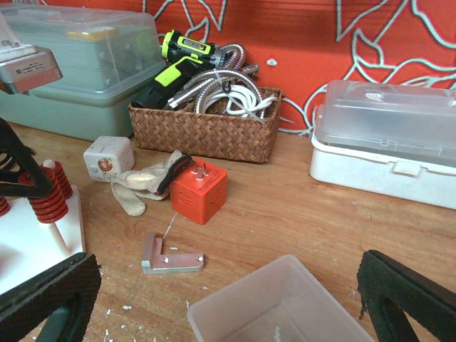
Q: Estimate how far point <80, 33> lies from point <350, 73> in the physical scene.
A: Roughly 48.0 centimetres.
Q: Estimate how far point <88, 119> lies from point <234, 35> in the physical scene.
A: Roughly 33.5 centimetres.
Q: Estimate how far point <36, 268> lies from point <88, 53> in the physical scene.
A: Roughly 32.8 centimetres.
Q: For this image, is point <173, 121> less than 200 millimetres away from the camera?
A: no
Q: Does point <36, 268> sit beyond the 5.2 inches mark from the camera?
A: yes
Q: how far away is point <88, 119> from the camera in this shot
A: 50.6 centimetres from the camera.
